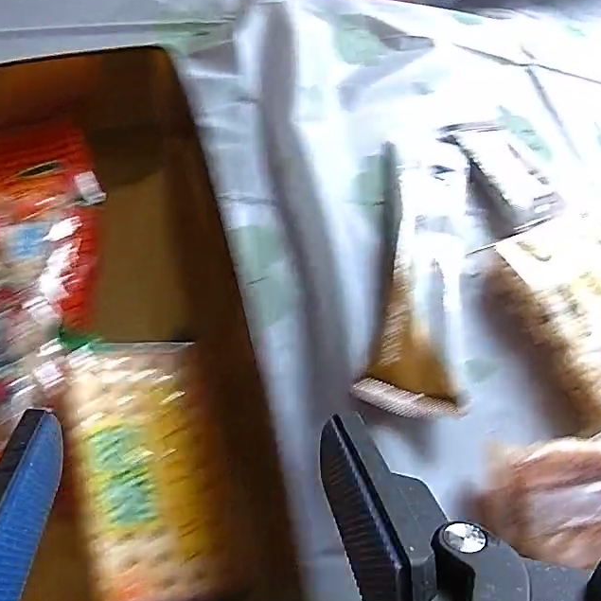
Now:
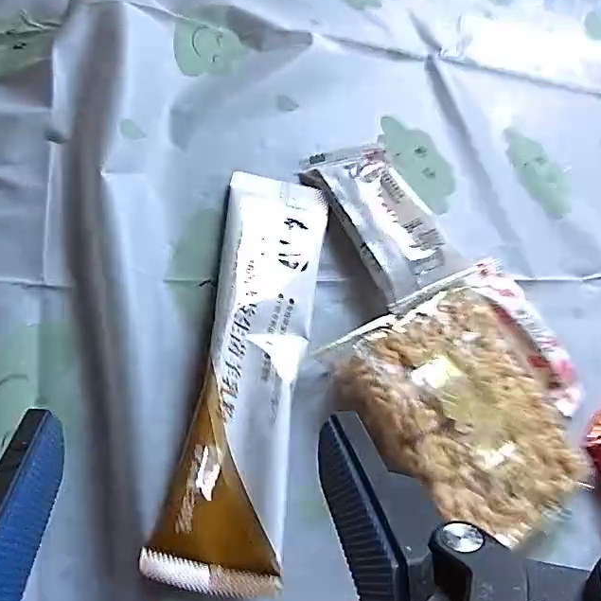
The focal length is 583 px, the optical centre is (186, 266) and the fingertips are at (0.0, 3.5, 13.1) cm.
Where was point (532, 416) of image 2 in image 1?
out of view
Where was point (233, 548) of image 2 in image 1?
[428, 378]
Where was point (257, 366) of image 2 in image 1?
[430, 257]
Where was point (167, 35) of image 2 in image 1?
[328, 31]
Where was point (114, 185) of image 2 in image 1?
[306, 130]
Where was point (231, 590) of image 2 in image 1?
[426, 411]
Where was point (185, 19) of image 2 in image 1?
[335, 22]
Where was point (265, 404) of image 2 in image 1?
[437, 290]
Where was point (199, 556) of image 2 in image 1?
[402, 384]
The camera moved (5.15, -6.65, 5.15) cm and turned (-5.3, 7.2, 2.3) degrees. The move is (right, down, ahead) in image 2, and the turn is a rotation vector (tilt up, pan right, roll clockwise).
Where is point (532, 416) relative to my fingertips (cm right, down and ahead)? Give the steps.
Match in image 1: out of view, so can't triangulate
Depth by eye ~ 19.3 cm
Right of the camera ~ 13.5 cm
Down from the camera ~ 5.9 cm
From the fingertips = (right, down, depth) - fingertips = (13.5, 5.9, 19.3) - (0.0, 3.5, 13.1) = (13.5, 2.4, 6.2) cm
Between the fingers? no
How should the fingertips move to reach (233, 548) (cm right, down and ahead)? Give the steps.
Match in image 1: (428, 378)
Lens distortion: large, but it mostly cancels out here
Corrected for the turn = (428, 378) rotated by (5.3, -7.2, -2.3) degrees = (347, 312)
Parallax in y = 312 - 548 = -236 px
Pixels from centre = 312 - 266 = 46 px
Depth = (focal length * move down - pixels from centre * move ahead) / parallax = (583 * (-6.65) - 46 * 5.15) / (-236) = (-3876.95 - 236.9) / (-236) = -4113.85 / (-236) = 17.4 cm
Right of the camera ~ 1.5 cm
Down from the camera ~ 9.1 cm
From the fingertips = (right, down, depth) - fingertips = (1.5, 9.1, 17.4) - (0.0, 3.5, 13.1) = (1.5, 5.6, 4.3) cm
Between the fingers? no
